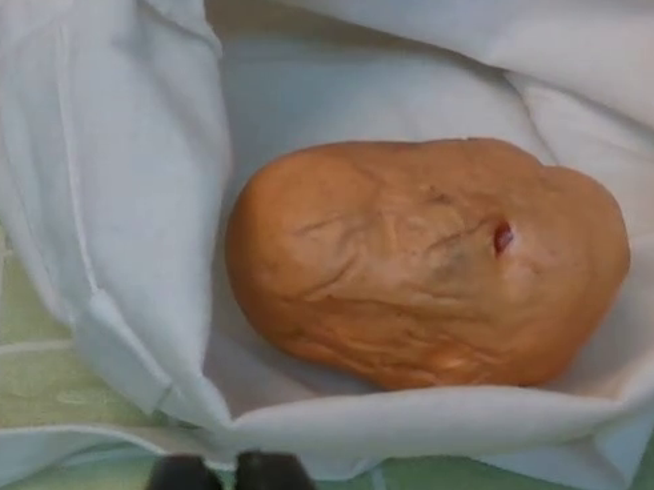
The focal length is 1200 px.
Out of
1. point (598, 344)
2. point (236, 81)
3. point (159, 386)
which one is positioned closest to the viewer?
point (159, 386)

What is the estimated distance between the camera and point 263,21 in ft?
1.367

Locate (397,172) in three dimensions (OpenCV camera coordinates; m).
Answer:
(0.016, -0.017, 0.279)

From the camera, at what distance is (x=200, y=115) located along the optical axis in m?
0.274

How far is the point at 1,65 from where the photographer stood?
0.279 meters

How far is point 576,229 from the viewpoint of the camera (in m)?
0.278

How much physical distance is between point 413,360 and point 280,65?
0.155m

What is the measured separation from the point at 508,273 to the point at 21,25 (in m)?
0.125

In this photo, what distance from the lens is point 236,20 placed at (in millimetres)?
414

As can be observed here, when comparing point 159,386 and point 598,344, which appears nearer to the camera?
point 159,386

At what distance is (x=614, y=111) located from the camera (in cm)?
36.4

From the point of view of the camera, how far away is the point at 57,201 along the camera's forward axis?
0.834 ft

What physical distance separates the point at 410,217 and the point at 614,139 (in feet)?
0.385

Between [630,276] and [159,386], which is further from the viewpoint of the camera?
[630,276]

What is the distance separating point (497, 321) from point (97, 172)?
0.310ft

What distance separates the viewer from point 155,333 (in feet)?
0.795

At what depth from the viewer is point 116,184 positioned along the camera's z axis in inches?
9.84

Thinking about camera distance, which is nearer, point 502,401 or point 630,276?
point 502,401

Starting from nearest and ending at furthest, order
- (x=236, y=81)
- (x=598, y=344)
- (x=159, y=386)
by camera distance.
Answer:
(x=159, y=386) → (x=598, y=344) → (x=236, y=81)

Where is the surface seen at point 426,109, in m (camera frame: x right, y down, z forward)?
(0.032, -0.043, 0.390)

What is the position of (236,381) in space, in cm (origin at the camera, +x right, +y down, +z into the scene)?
(-2.2, 3.4, 29.5)

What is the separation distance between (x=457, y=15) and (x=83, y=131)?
164mm

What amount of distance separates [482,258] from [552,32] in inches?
4.97
